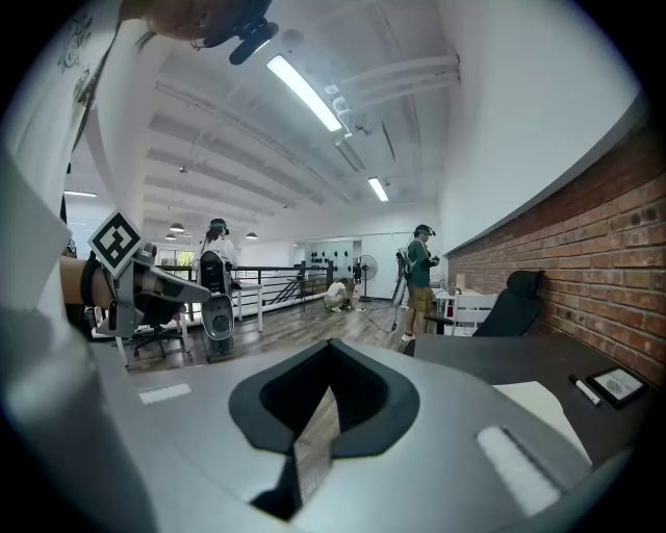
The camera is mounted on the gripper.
Quick one: depth of the point at (363, 211)?
Approx. 5.00 metres.
whats closer to the camera the point at (291, 203) or the point at (205, 144)
The point at (205, 144).
which of the point at (356, 179) and the point at (204, 324) does the camera see from farther away
The point at (356, 179).
How much distance separates the camera from the point at (204, 148)?
Approx. 2.19 metres.
Tell me how far into the scene the point at (227, 260) sits, measured from the camera.
Approx. 1.47 metres.
